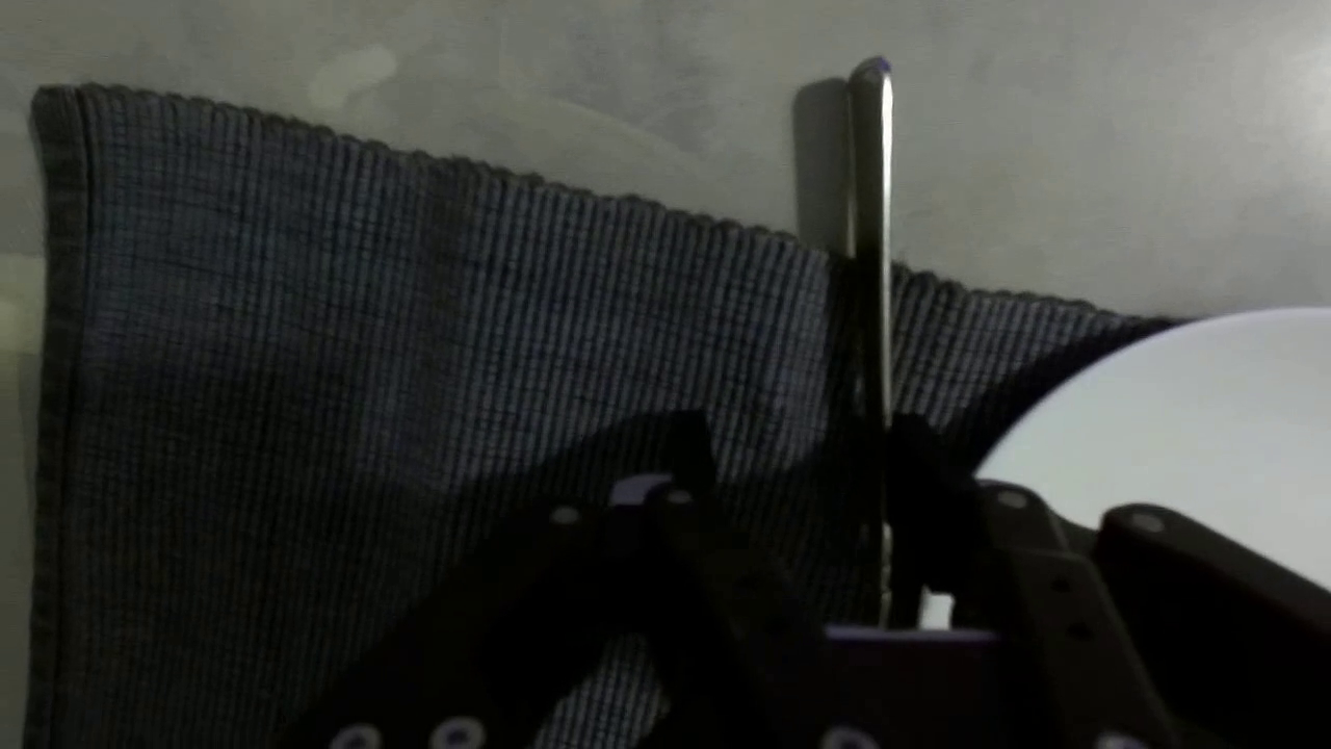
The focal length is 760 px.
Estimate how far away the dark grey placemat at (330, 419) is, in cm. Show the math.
Real size ≈ 19.6 cm
Edges: (41, 416), (853, 426)
Size in pixels = √((853 - 41)² + (426 - 416)²) = 812 px
Distance from the camera = focal length × real size / size in pixels = 760 × 19.6 / 812 = 18.3 cm
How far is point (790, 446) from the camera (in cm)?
17.3
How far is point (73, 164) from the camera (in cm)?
17.5
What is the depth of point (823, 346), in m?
0.168
